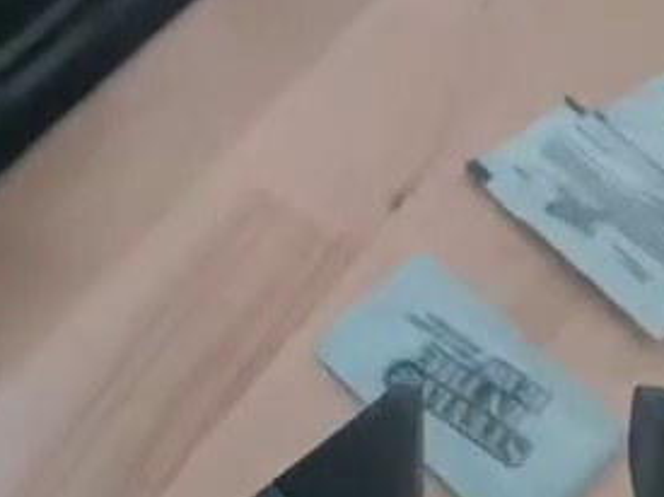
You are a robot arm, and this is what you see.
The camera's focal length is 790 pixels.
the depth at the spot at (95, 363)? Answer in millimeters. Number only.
180

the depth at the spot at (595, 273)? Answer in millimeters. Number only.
168

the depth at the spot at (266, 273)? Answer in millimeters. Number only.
185

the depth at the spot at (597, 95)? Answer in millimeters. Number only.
196

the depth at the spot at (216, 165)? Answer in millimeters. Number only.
205

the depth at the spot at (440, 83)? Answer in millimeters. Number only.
207

